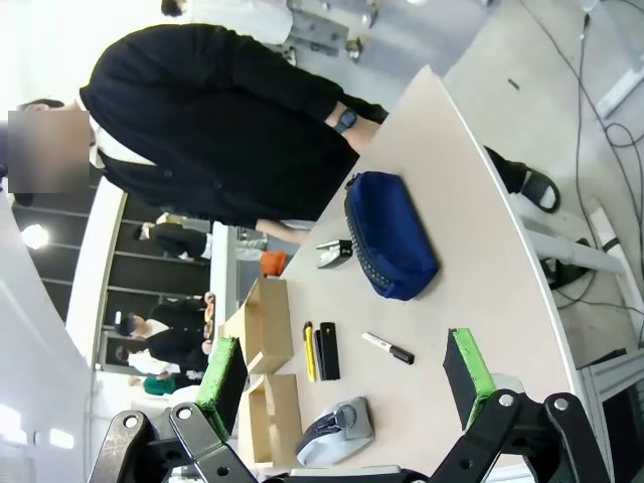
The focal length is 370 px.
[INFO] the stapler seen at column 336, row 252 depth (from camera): 74.3cm
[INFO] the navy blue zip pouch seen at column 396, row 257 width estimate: 10.6cm
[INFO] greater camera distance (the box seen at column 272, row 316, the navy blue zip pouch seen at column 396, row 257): the box
